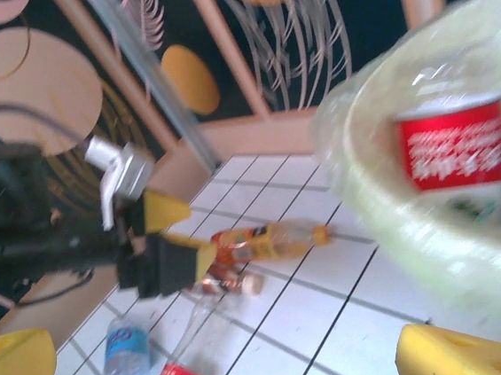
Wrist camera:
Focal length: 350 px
Q: Horizontally, is the cream bin at (377, 204) to the left or right of the gripper in the frame?
A: Right
Q: Does the red label at (452, 151) fall outside a 10 cm radius around the gripper's fingertips? Write 1 for yes and 0 for no.
A: 1
